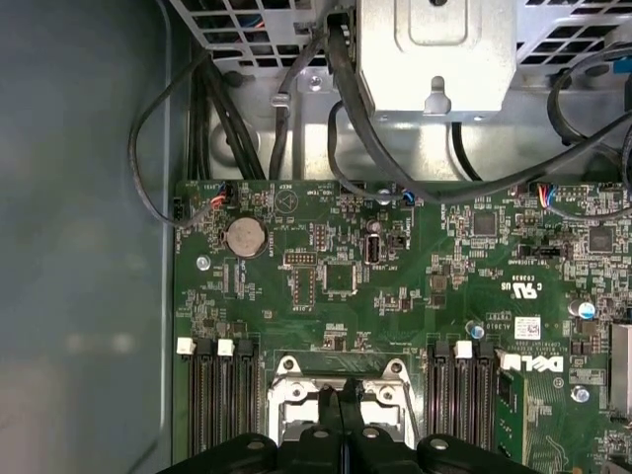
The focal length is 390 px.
In this image, is the spot at 514,32 over 5 centimetres away from the camera? True or false?
true
Let me know the depth of the spot at 132,326. Answer in a sentence.
The distance from the camera to the spot at 132,326 comes out to 17.5 centimetres.
Is it the case that the spot at 371,77 is closer to the camera than the spot at 426,392? True or false?
true
